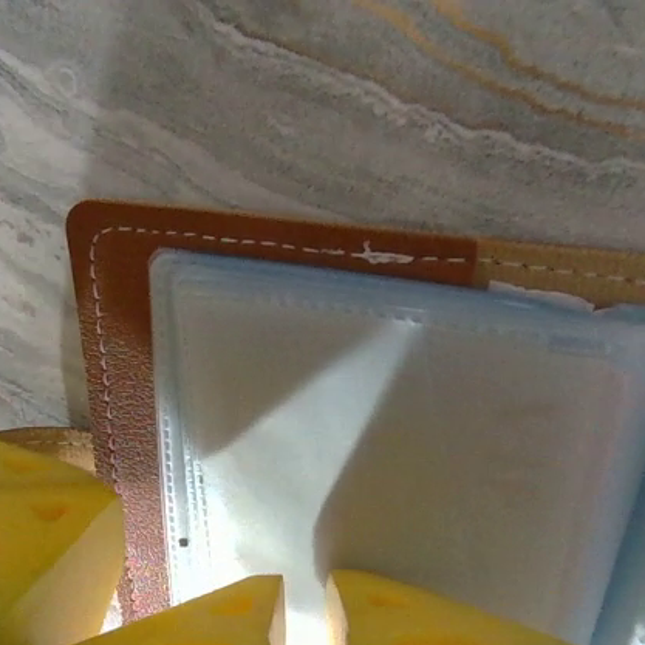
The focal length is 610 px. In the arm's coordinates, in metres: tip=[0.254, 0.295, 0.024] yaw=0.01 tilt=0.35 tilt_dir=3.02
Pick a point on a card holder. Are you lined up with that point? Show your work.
Card holder: at (109, 310)
Going straight down, the gripper lands at: (314, 591)
Offset right in the picture: about -0.033 m
Offset up in the picture: about 0.043 m
Picture right, in the arm's axes = (cos(yaw), sin(yaw)) = (cos(0.01), sin(0.01)) = (1.000, 0.010)
Picture up, in the arm's axes = (-sin(yaw), cos(yaw)) = (-0.010, 1.000)
Move = offset right * picture right + offset up * picture up = -0.033 * (1.000, 0.010) + 0.043 * (-0.010, 1.000) = (-0.033, 0.043) m
Target = tip + move = (0.254, 0.295) + (-0.033, 0.043) = (0.221, 0.338) m
Distance to move = sqrt((-0.033)^2 + 0.043^2) = 0.054 m
Lined up (within 0.02 m)? 0.054 >= 0.02, so no
